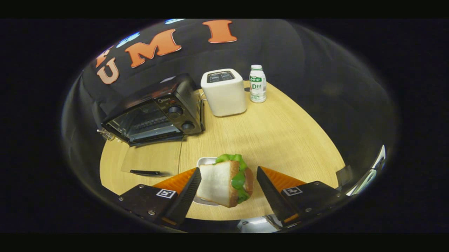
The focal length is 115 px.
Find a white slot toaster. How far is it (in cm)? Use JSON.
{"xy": [224, 93], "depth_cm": 31.4}
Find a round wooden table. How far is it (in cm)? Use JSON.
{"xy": [280, 140], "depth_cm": 30.3}
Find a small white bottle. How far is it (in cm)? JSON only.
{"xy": [257, 83], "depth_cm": 35.9}
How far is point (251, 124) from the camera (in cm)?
36.3
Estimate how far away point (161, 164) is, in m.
0.316
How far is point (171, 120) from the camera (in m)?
0.280
